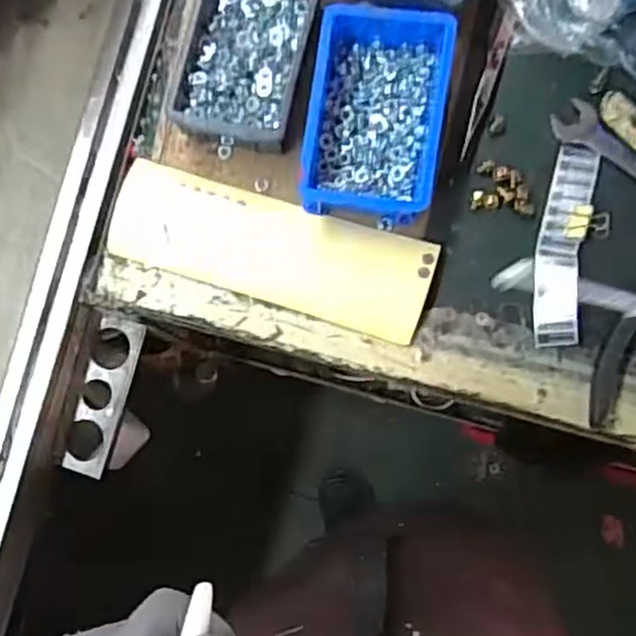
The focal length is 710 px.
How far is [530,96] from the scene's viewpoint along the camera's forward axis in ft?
1.97

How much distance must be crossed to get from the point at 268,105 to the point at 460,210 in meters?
0.17

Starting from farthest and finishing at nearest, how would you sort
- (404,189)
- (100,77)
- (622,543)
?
(622,543)
(100,77)
(404,189)

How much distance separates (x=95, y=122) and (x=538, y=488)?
0.94m

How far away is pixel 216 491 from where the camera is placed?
1.31m

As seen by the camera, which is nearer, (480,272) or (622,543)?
(480,272)

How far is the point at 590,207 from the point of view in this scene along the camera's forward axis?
0.58 m

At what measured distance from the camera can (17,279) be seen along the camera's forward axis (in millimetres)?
603

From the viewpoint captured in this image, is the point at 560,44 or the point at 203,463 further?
the point at 203,463

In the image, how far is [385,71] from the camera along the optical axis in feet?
1.93

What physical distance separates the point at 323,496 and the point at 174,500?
0.940 feet

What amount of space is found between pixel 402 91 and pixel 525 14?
112 millimetres

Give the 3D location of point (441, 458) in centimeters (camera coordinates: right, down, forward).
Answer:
(22.0, 25.5, 128.6)

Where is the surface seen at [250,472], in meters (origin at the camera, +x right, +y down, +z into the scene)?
(-0.128, 0.293, 1.304)

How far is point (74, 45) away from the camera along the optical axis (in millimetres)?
634

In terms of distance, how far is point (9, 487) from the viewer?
1.917ft

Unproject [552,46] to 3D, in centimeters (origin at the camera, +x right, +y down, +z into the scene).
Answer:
(17.5, -20.3, 58.9)

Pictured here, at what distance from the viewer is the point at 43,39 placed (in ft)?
2.09

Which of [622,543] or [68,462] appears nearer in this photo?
[68,462]

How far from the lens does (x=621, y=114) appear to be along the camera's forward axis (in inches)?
23.48

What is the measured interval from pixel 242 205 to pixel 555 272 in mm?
250

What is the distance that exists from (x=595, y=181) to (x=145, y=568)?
106.6cm

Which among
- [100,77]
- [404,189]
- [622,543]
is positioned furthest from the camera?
[622,543]
